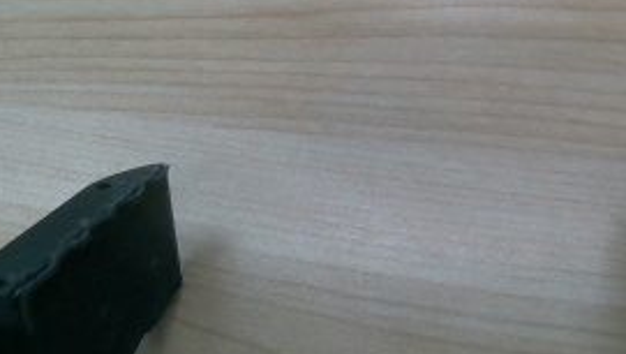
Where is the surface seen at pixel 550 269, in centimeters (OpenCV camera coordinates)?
(5.8, 2.3, 11.7)

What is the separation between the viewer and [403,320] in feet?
0.390

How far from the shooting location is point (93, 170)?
150 millimetres

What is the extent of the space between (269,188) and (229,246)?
0.71 inches

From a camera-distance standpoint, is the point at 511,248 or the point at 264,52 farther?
the point at 264,52

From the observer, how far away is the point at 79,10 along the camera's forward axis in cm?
17.6

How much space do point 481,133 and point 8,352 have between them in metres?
0.112

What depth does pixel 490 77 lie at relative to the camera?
0.141 meters

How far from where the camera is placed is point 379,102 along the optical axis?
0.143 metres

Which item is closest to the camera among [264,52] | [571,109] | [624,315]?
[624,315]

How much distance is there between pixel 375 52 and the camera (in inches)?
5.92

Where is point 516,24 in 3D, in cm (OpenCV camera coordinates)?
(6.3, -4.7, 14.6)

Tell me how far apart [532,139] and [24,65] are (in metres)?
0.158

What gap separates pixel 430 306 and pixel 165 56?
0.360 feet

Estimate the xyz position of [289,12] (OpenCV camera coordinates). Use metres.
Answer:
(-0.007, -0.053, 0.161)

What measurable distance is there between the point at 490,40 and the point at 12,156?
144 millimetres

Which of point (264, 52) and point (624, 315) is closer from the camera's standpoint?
point (624, 315)

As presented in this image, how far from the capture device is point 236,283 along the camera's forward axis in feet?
0.424

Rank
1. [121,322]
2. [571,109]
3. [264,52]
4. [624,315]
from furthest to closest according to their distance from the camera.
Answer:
[264,52] > [571,109] > [624,315] > [121,322]

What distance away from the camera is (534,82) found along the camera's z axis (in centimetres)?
13.8

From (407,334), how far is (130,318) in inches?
2.45

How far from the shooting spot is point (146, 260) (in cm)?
8.8

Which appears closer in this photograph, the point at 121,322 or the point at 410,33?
the point at 121,322
